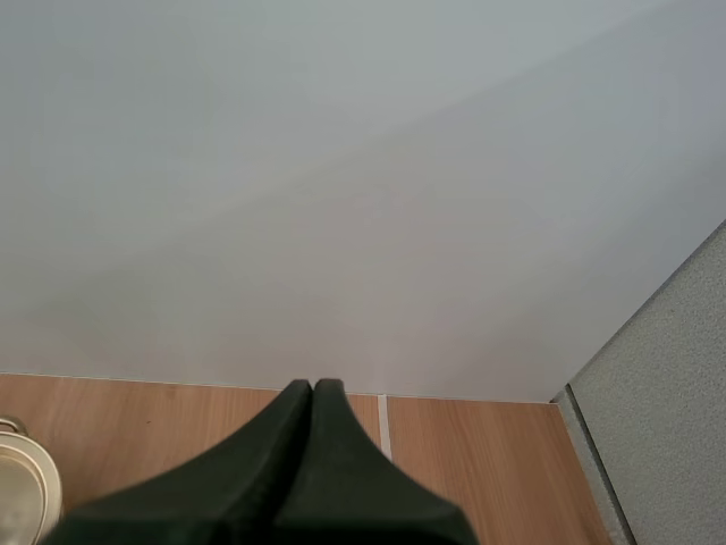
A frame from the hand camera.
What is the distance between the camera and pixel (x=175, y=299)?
17.6 inches.
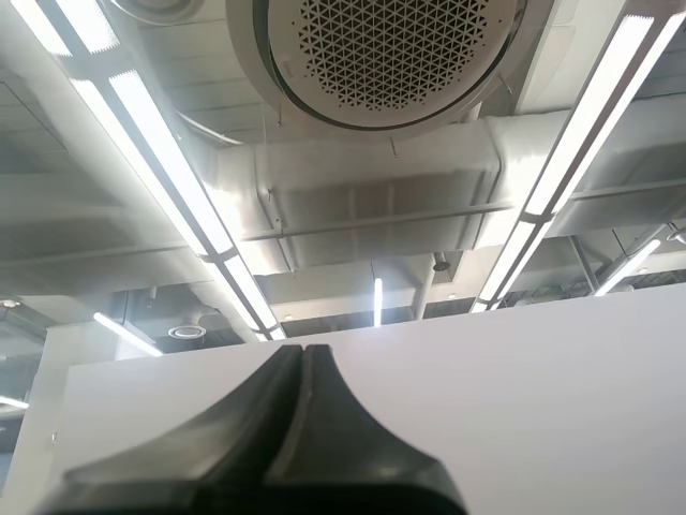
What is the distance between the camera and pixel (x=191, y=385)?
26.6 inches.
